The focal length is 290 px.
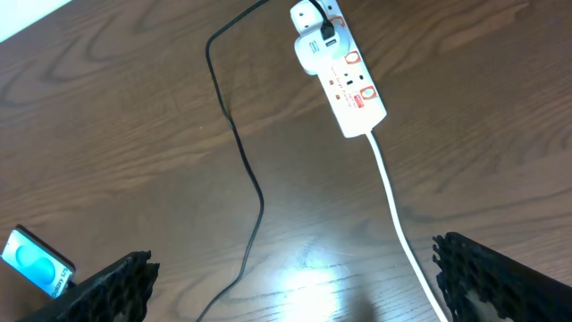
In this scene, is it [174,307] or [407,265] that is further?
[174,307]

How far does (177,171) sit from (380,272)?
351 mm

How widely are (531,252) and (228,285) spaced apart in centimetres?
43.3

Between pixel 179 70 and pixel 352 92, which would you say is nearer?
pixel 352 92

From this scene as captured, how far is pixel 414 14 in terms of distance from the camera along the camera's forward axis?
0.405 meters

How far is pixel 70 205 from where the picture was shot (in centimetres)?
51.6

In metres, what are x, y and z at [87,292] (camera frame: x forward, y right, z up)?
(0.069, -0.047, -0.032)

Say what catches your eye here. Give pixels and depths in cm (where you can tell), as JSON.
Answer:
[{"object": "phone", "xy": [37, 262], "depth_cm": 52.1}, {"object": "cord", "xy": [397, 223]}, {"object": "charger", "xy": [241, 153], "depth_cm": 45.4}, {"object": "socket", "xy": [344, 76], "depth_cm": 40.1}]

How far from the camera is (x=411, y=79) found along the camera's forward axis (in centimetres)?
40.7

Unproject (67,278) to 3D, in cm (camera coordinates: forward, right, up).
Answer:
(51.0, -38.4, -21.2)

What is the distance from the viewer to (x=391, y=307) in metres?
0.417

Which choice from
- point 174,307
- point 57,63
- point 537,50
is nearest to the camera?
point 537,50

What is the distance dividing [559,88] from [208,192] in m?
0.508

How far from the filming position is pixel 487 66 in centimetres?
38.8

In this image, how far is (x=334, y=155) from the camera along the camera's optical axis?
0.428 m

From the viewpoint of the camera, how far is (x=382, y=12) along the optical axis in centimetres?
41.3

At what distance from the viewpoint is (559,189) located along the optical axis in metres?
0.375

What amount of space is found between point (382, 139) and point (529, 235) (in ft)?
0.751
